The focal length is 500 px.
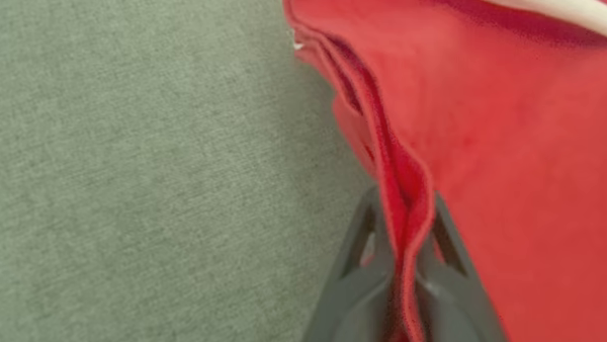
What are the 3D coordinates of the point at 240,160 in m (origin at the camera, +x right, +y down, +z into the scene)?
(-0.022, -0.004, 0.182)

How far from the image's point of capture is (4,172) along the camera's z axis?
18.1cm

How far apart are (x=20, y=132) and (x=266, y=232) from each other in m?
0.10

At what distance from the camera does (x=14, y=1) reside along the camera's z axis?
0.20 meters

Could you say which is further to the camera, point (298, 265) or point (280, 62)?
point (280, 62)

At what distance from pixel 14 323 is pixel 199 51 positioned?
0.11 meters

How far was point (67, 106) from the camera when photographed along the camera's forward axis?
0.20m

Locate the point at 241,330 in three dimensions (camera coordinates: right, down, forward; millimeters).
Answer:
(-18, 47, 152)

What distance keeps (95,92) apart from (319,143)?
8.7 centimetres

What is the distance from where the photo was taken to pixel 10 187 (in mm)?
178

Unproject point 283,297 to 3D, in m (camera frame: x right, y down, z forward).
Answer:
(-0.006, 0.039, 0.156)

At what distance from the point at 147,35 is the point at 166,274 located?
0.320ft

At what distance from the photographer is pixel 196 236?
16.7 centimetres

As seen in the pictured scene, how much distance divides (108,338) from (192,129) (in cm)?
7.5

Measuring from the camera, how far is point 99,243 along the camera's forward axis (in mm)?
166

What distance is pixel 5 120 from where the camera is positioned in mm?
193

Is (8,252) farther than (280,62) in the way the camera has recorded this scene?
No

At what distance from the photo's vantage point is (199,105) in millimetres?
193

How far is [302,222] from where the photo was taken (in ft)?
0.56
